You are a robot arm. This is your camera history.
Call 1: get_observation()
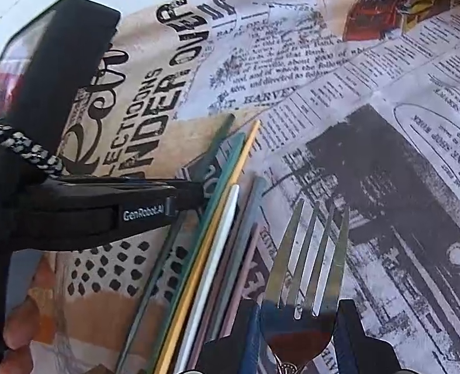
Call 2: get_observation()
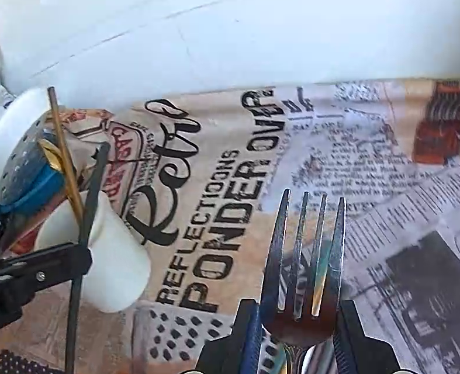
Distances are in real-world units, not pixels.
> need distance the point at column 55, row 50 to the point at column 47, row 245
~35.0 cm
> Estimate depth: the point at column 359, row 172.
~35.2 cm
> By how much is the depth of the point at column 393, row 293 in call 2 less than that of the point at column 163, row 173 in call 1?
4.3 cm
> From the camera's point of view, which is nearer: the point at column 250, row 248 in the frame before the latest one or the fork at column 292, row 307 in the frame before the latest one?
The fork at column 292, row 307 in the frame before the latest one
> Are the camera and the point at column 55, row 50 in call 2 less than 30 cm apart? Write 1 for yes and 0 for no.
0
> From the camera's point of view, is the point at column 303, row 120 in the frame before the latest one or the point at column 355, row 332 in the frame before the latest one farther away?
The point at column 303, row 120 in the frame before the latest one
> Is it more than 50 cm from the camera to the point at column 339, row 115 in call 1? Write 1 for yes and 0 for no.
0
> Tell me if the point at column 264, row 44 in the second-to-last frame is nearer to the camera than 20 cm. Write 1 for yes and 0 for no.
0
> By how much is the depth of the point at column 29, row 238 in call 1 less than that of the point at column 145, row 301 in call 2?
22.8 cm
